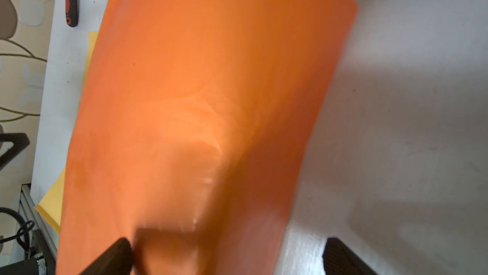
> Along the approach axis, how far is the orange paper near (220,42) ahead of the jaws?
0.5 inches
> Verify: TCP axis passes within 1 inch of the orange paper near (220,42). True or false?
false
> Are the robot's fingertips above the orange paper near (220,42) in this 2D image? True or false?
false
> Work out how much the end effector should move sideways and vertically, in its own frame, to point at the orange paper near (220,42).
left: 0.1 inches, up: 3.2 inches
